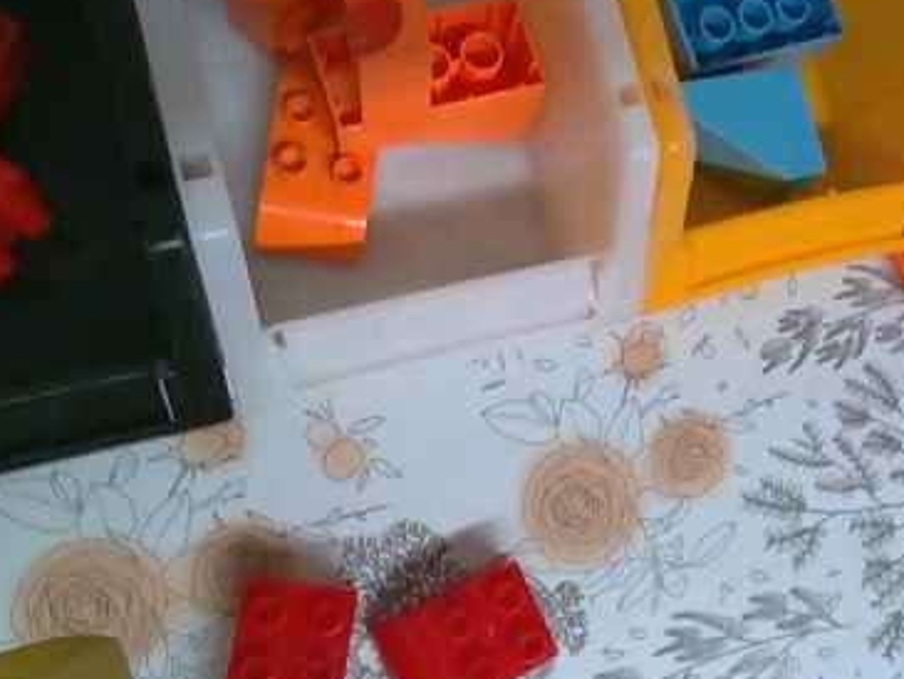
**In photo terms, if a rope tied to the black bin at column 167, row 296 is pulled leftwards, does the black bin at column 167, row 296 move toward the centre or away from the centre?**
away from the centre

**Suppose a fan blew on the orange-yellow bin at column 783, row 234 from the side that faces the centre of the picture. Which way would it get pushed, left or right?**
right

**Which way should the camera pan to bring the black bin at column 167, row 296 to the middle of the frame: left or right?**
left

